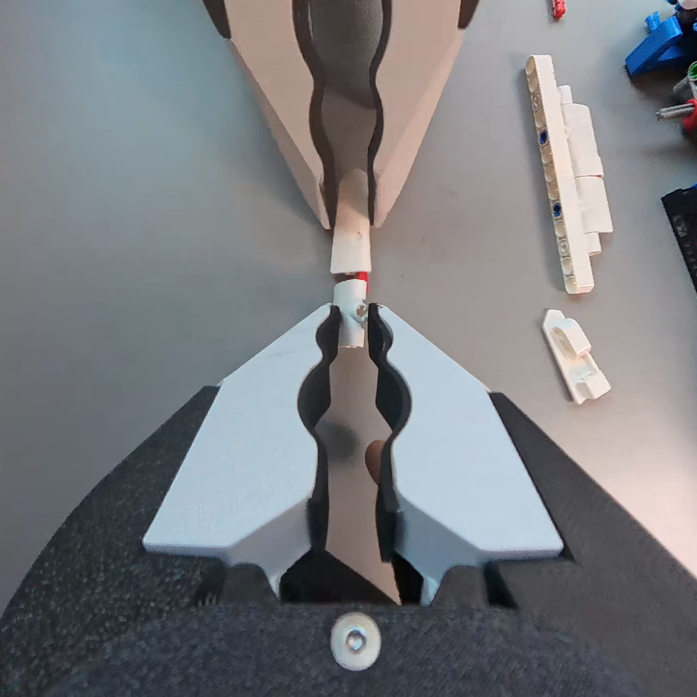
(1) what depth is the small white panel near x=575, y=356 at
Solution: Roughly 0.166 metres from the viewpoint.
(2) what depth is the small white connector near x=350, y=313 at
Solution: Roughly 0.152 metres from the viewpoint.
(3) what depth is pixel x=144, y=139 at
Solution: Roughly 0.158 metres from the viewpoint.
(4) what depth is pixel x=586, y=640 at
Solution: Roughly 0.053 metres from the viewpoint.
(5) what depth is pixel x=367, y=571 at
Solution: Roughly 0.153 metres from the viewpoint.
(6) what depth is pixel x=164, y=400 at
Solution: Roughly 0.150 metres from the viewpoint.
